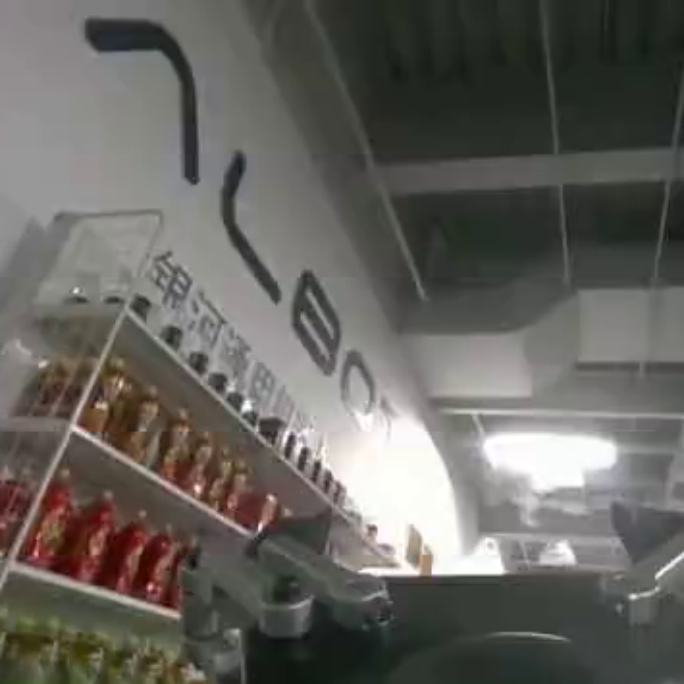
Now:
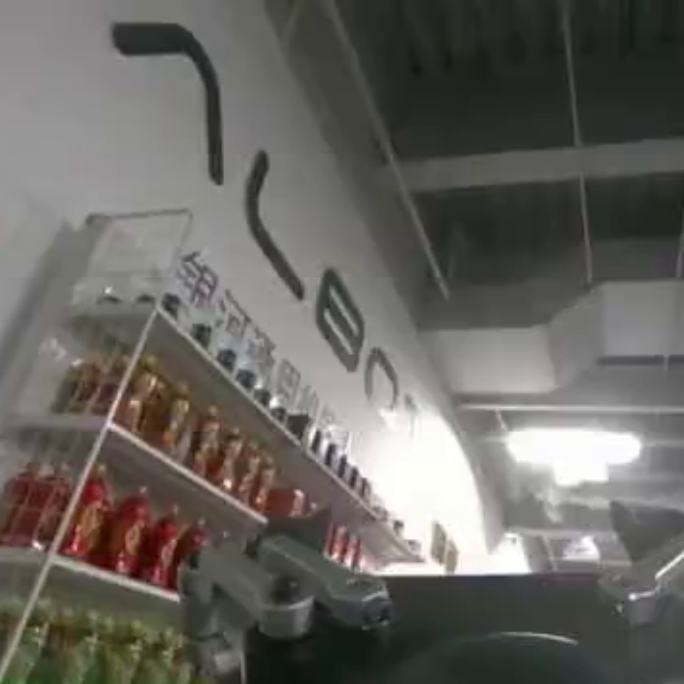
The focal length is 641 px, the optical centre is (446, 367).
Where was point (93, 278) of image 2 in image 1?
[61, 278]
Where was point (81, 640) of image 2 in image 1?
[41, 649]
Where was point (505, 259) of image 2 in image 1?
[484, 264]
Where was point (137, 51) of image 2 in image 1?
[111, 47]
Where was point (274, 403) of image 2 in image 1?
[247, 407]
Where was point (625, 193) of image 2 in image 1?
[603, 201]
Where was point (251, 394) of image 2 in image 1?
[223, 397]
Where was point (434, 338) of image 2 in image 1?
[412, 341]
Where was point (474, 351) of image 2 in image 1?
[452, 355]
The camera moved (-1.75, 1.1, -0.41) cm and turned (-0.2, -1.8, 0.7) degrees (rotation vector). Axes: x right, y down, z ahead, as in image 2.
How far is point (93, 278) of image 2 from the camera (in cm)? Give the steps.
Same point in image 1: (61, 278)
Lens distortion: small
Without the rotation = (61, 278) rotated by (0.2, 1.8, -0.7) degrees = (87, 282)
Disparity in x = 87 - 93 = -6 px, too small to triangulate
Depth: about 183.2 cm
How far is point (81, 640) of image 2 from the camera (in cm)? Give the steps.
Same point in image 1: (41, 649)
Lens distortion: small
Without the rotation = (41, 649) rotated by (0.2, 1.8, -0.7) degrees = (73, 646)
Disparity in x = 73 - 81 = -8 px, too small to triangulate
Depth: about 149.9 cm
